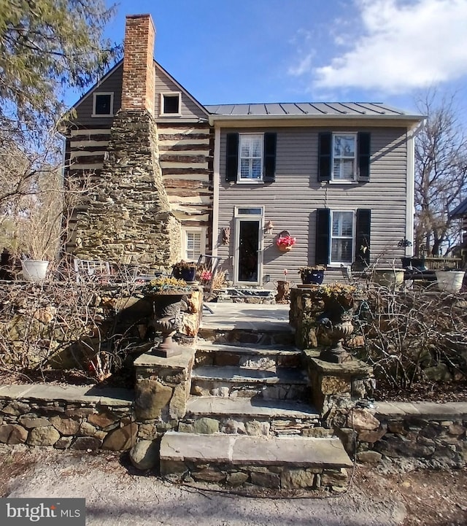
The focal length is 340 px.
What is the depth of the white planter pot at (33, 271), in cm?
440.2
